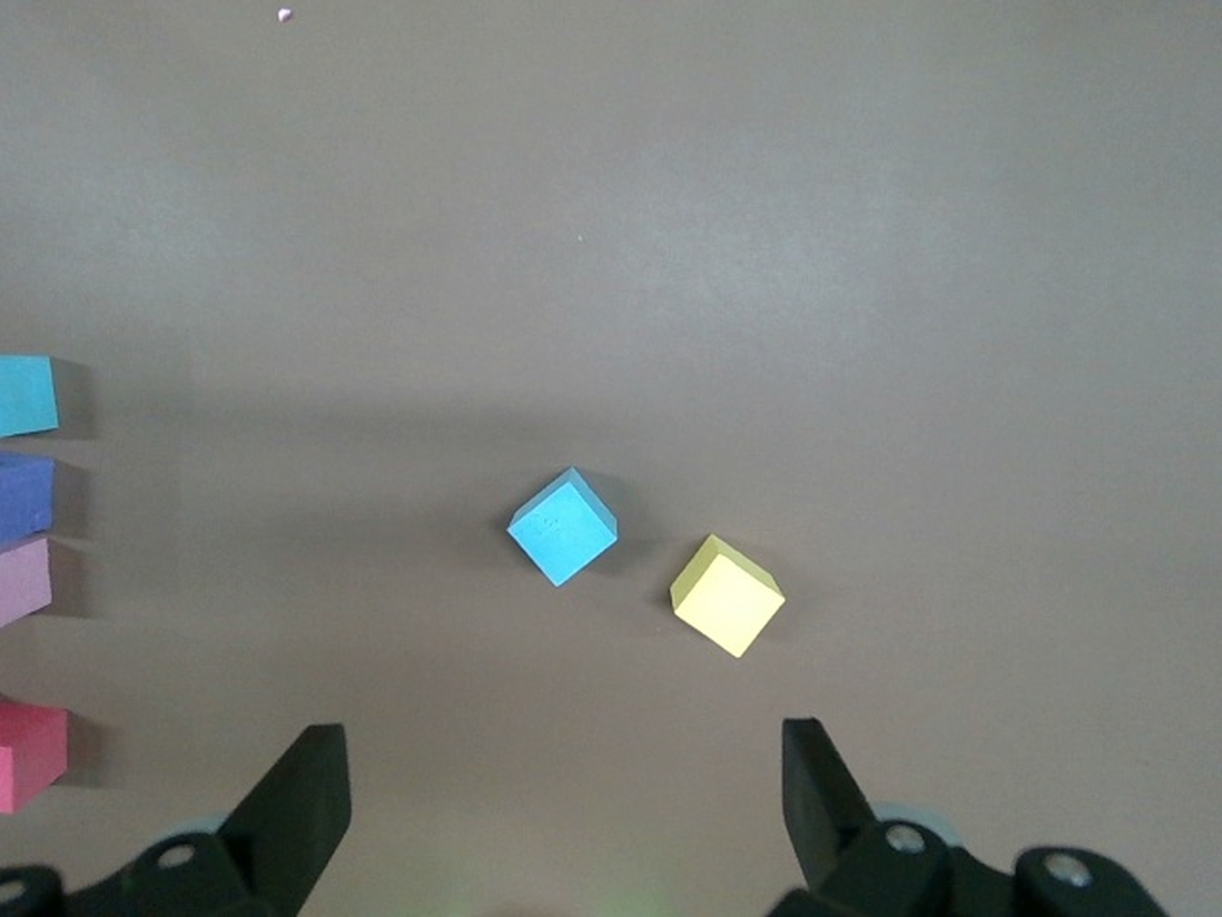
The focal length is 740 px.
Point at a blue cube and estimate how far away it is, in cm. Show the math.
Pixel: (566, 526)
Edges: (529, 557), (598, 499)
Apparent size = √((598 - 529)² + (557 - 499)²) = 90 px
True size ≈ 6.8 cm
Distance = focal length × true size / apparent size = 740 × 6.8 / 90 = 55.9 cm
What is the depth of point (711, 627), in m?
0.568
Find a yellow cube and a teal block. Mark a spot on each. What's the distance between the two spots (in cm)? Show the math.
Yellow cube: pixel (722, 593), depth ≈ 56.3 cm
Teal block: pixel (27, 386), depth ≈ 57.0 cm
Difference across the image ≈ 56.3 cm
Depth difference = 57.0 - 56.3 = 0.7 cm
Straight-line distance = √(difference across the image² + depth difference²) = √(56.3² + 0.7²) = 56.3 cm
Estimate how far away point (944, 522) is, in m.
0.609
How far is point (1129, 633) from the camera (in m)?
0.626
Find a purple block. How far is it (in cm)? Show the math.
Pixel: (27, 562)
Edges: (25, 543), (25, 614)
Apparent size = 614 - 543 = 71 px
True size ≈ 5.8 cm
Distance = focal length × true size / apparent size = 740 × 5.8 / 71 = 60.5 cm
